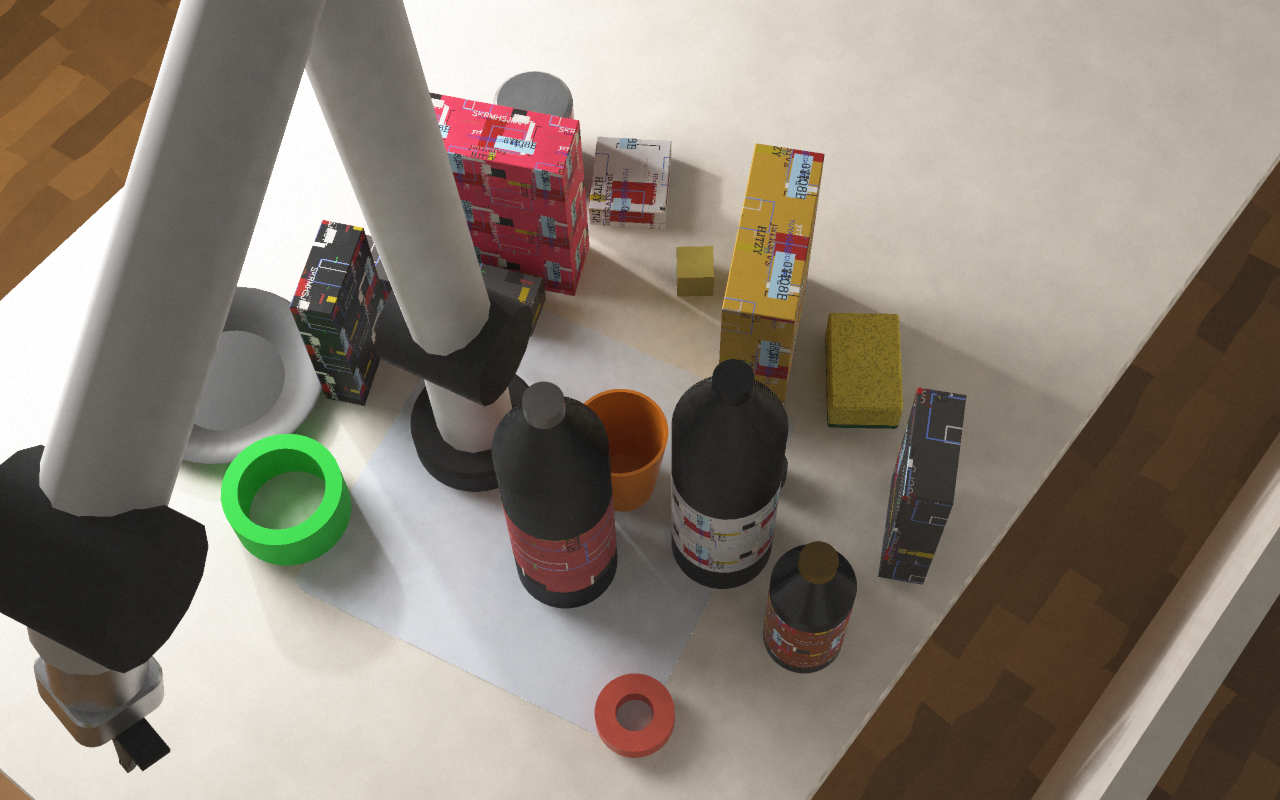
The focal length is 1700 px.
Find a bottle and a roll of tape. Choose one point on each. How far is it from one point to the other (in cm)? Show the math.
Bottle: pixel (808, 607), depth ≈ 131.2 cm
Roll of tape: pixel (624, 694), depth ≈ 140.4 cm
Difference across the image ≈ 16.5 cm
Depth difference = 140.4 - 131.2 = 9.2 cm
Total distance = sqrt(difference across the image^2 + depth difference^2) = sqrt(16.5^2 + 9.2^2) = 18.9 cm
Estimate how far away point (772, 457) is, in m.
1.259
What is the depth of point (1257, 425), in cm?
248.7
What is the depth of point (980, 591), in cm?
237.9
